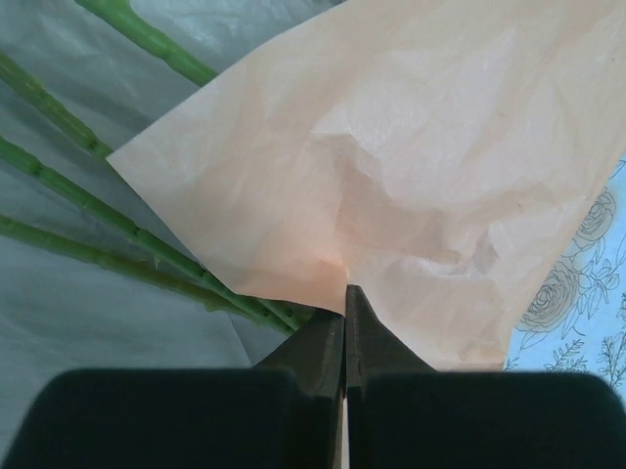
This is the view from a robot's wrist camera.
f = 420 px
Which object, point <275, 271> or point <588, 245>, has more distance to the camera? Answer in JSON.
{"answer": "point <588, 245>"}
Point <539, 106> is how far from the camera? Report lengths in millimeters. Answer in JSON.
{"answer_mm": 148}
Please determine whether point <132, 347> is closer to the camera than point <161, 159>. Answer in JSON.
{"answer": false}
